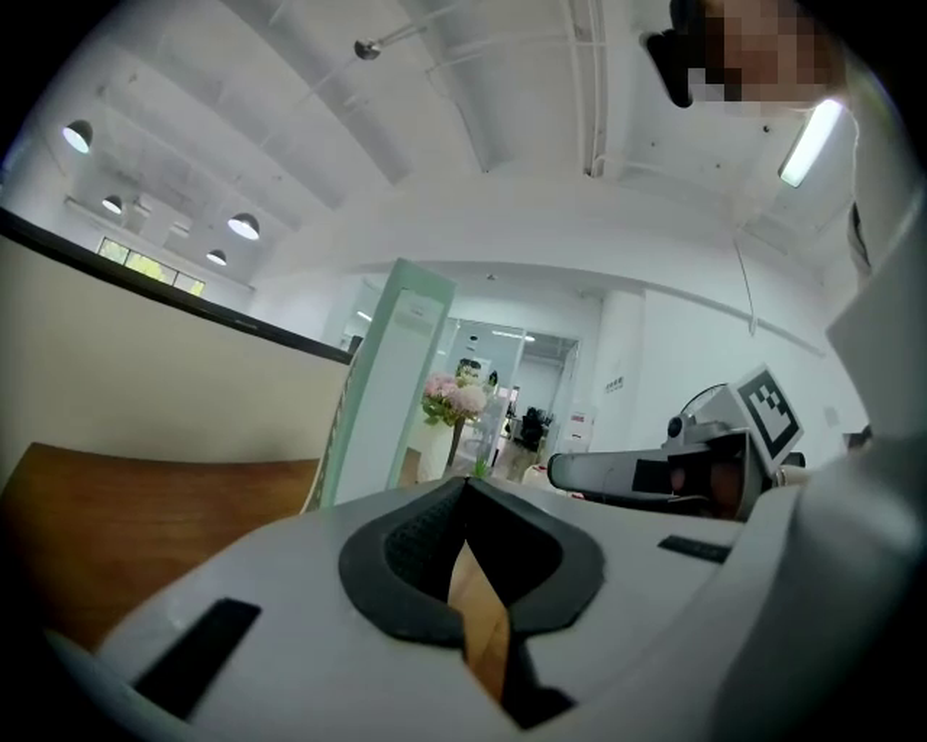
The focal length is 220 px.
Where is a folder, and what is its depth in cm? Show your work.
Location: (388, 381)
Opposite edges: (345, 380), (418, 402)
Size in the image = √((418 − 345)² + (402 − 380)²) = 76 px
Real size ≈ 4.1 cm
Depth = focal length × real size ÷ size in the image = 220 × 4.1 ÷ 76 = 11.9 cm
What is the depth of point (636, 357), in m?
1.407
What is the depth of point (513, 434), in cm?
566.3
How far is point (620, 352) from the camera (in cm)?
187.5
